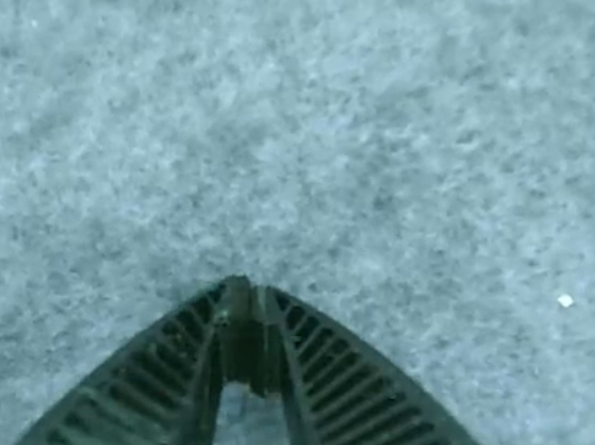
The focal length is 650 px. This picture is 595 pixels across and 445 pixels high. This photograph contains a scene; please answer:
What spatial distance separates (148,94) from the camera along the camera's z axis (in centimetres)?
12.6

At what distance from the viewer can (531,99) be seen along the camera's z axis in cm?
12.2

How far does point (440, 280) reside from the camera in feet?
0.407

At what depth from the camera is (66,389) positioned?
13.0 centimetres

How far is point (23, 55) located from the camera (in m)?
0.129

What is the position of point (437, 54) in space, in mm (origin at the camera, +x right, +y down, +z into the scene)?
(26, -32, 121)

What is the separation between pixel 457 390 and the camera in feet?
0.413

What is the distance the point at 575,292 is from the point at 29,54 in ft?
0.377

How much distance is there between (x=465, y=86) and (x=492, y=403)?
0.196 ft

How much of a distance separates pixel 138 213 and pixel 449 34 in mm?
68

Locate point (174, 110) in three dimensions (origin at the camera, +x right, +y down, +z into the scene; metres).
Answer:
(-0.024, -0.022, 0.126)

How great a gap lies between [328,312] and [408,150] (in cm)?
3.4

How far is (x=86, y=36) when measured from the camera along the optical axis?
0.128 metres

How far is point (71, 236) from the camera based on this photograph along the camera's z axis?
12.7cm

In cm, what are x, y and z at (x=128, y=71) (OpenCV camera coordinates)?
(-3.3, -3.0, 12.7)

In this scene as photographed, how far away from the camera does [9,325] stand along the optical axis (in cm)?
12.9

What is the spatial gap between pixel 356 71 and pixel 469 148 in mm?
26
